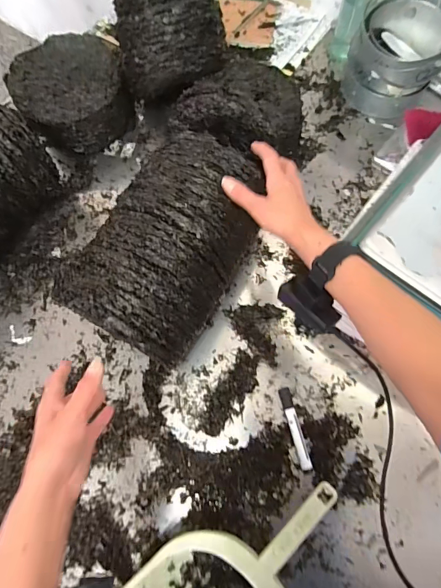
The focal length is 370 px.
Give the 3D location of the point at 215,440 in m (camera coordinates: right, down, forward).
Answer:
(-0.007, 0.234, 0.596)

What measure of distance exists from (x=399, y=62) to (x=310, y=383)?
2.022ft

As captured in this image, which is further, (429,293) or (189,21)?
(189,21)

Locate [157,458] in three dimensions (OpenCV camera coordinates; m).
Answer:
(-0.099, 0.262, 0.594)

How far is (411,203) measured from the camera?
44.1cm

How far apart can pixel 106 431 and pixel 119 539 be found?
15.4cm

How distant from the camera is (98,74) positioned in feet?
2.38

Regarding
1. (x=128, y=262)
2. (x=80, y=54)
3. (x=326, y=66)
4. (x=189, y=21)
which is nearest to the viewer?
(x=128, y=262)

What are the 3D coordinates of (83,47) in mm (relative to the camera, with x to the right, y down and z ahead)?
(-274, -493, 740)

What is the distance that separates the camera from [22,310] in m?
0.69

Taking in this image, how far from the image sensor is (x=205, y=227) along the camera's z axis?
19.57 inches

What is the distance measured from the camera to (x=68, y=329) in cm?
67.6

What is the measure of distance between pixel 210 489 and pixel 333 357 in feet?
0.94

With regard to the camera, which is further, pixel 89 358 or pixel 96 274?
pixel 89 358

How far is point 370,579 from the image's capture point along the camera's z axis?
1.710 ft

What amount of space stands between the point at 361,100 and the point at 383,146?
0.365 feet

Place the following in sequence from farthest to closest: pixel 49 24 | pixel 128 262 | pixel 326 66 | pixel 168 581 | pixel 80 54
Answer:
1. pixel 49 24
2. pixel 326 66
3. pixel 80 54
4. pixel 168 581
5. pixel 128 262

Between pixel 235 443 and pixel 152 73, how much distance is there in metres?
0.68

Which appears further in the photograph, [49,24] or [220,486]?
[49,24]

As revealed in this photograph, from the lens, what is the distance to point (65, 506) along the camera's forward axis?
1.059ft

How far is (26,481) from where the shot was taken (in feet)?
1.03

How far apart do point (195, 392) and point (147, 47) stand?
61.8cm

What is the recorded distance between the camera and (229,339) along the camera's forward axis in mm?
646
